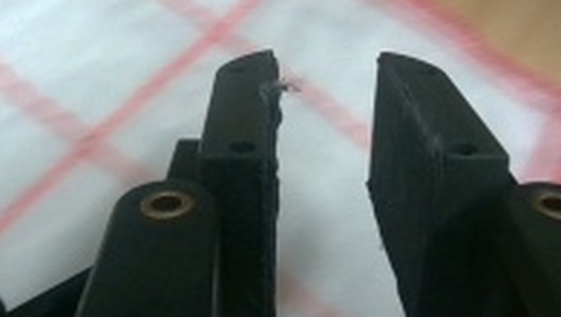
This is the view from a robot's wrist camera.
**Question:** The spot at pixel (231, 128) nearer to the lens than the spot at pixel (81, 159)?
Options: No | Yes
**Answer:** Yes

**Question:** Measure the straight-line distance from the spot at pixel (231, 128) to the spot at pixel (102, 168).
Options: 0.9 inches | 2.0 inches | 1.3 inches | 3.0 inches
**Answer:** 3.0 inches

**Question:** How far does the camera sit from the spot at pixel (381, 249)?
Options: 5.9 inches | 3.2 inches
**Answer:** 5.9 inches

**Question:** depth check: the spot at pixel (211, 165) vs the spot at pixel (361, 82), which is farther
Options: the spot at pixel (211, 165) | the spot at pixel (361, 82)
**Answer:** the spot at pixel (361, 82)

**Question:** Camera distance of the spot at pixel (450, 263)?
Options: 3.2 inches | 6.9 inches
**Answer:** 3.2 inches

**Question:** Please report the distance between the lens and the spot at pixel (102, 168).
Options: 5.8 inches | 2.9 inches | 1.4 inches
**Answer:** 5.8 inches

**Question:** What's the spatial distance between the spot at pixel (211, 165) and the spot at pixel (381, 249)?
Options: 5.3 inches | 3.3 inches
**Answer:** 3.3 inches

